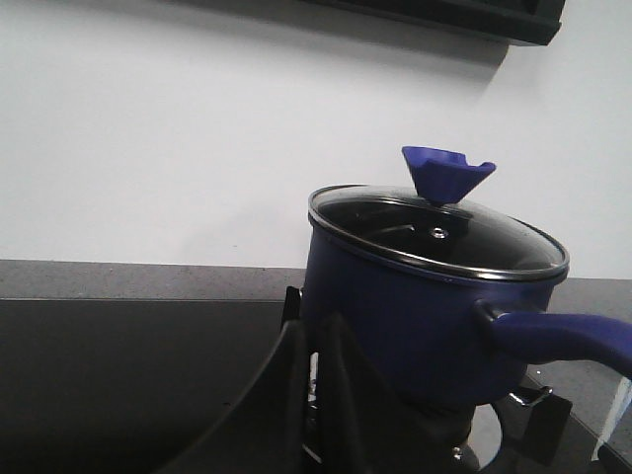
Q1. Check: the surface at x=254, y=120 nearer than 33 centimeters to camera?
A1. No

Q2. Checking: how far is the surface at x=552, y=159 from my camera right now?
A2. 66.0 centimeters

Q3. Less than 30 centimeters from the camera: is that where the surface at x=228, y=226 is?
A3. No

